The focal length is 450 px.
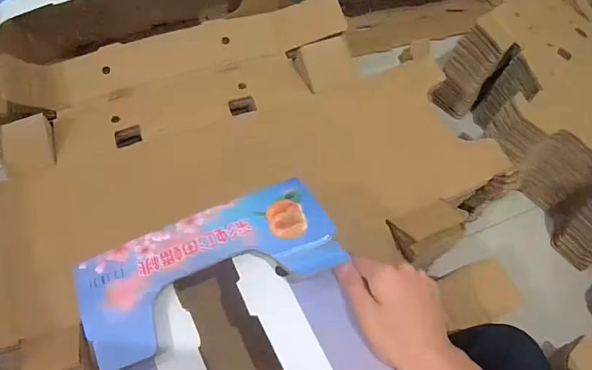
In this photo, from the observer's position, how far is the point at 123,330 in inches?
13.88

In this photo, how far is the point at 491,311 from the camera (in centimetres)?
48.7

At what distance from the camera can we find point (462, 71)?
82.7 centimetres

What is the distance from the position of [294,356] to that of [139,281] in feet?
0.508

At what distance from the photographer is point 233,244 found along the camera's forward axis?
0.409m

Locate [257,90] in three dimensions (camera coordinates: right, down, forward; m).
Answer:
(-0.060, -0.148, 0.688)

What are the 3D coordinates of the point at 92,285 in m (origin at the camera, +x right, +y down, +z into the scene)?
(-0.192, 0.089, 0.384)

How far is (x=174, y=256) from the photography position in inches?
15.91

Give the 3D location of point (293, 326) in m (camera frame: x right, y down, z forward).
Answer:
(-0.002, 0.118, 0.365)

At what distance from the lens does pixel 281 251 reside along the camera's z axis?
1.322ft

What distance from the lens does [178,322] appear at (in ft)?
1.215

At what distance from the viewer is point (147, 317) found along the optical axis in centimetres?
36.3

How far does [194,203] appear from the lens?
603 millimetres

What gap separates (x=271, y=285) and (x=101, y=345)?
6.33 inches
